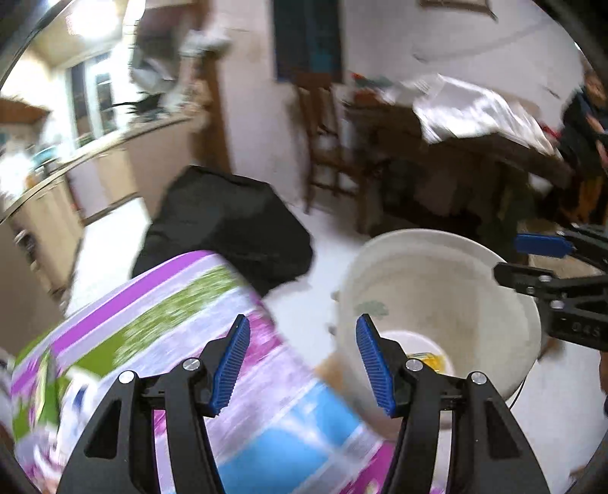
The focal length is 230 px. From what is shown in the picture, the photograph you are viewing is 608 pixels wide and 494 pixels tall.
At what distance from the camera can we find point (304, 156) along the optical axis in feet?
5.25

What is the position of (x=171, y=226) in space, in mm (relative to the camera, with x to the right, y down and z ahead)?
(-648, -156, 1010)

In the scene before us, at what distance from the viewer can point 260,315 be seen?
277mm

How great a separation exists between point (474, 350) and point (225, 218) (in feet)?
3.21

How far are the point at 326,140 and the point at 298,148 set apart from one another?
259mm

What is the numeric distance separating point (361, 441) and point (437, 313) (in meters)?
0.28

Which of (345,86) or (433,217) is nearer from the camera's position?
(433,217)

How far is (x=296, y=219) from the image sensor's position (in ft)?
4.15

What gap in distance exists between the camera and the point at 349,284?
0.24 meters

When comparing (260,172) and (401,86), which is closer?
(401,86)

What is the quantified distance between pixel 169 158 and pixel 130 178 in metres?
1.61

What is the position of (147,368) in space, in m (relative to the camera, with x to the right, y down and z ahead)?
(-0.187, 0.132, 0.212)

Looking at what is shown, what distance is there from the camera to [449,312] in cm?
33.3

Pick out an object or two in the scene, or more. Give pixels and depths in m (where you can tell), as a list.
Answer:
- white bucket (436, 281): 0.326 m
- yellow wrapper (425, 359)
- shiny plastic sheet (474, 110): 0.429 m
- wooden chair (326, 151): 1.376 m
- floral cloth (159, 315): 0.275 m

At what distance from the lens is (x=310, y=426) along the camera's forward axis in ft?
0.56

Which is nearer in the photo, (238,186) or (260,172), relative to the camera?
(238,186)

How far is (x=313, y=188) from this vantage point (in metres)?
1.45

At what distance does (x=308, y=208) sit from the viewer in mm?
1545
